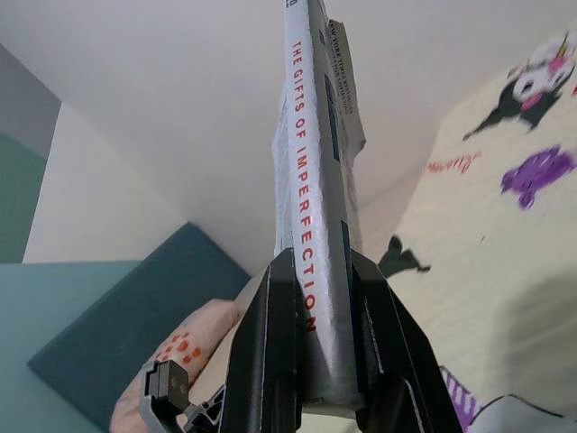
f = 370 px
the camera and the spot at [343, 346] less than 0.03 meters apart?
No
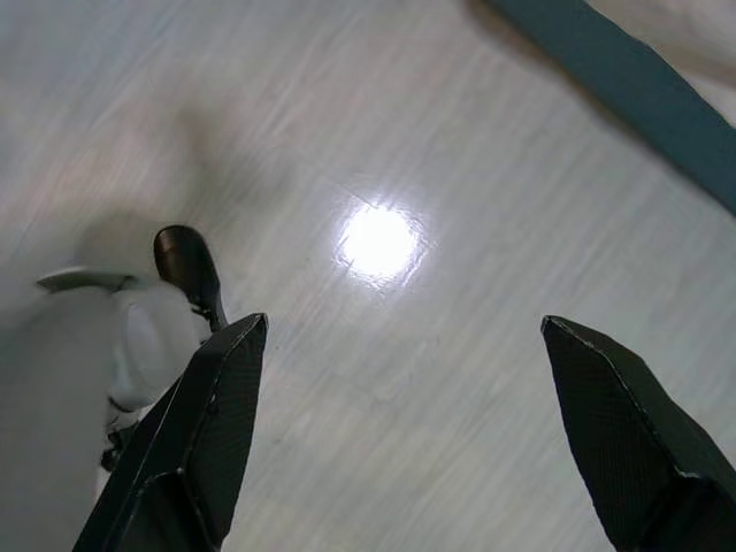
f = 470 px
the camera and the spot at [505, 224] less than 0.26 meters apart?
No
